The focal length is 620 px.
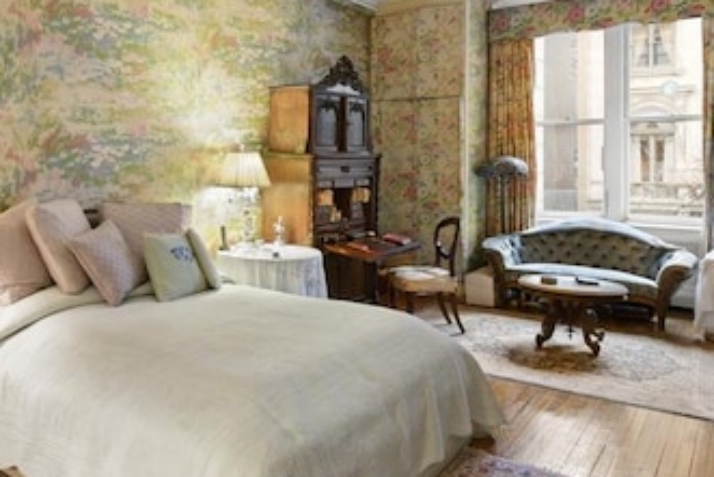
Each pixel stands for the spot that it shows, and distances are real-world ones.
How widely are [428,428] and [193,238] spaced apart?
5.76 feet

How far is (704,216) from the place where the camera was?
5.97 meters

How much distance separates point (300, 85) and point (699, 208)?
3.94 m

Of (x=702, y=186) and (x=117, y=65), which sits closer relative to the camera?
(x=117, y=65)

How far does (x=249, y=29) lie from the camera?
4.95 meters

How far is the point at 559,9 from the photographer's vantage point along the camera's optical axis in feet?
20.5

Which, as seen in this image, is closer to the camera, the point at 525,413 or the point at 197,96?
the point at 525,413

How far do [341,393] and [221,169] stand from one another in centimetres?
279

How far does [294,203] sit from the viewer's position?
5.04m

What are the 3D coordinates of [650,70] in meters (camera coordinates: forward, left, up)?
(6.27, -2.82, 1.67)

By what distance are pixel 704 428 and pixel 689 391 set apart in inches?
21.8

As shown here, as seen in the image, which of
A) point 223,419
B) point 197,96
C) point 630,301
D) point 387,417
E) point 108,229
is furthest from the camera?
point 630,301

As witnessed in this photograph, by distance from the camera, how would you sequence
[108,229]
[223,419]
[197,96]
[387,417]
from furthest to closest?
[197,96] → [108,229] → [387,417] → [223,419]

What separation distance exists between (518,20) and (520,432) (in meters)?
4.50

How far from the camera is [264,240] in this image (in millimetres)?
5223

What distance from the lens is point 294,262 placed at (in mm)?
4395

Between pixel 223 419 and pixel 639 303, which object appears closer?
pixel 223 419

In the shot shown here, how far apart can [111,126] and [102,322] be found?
5.30 ft

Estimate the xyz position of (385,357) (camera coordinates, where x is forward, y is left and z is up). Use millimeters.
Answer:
(2668, -99, -483)

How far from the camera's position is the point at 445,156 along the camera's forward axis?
20.7 ft

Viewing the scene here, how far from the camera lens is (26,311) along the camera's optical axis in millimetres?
2815

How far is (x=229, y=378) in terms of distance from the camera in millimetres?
2232

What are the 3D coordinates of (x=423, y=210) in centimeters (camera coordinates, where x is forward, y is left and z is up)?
(646, -65, 31)
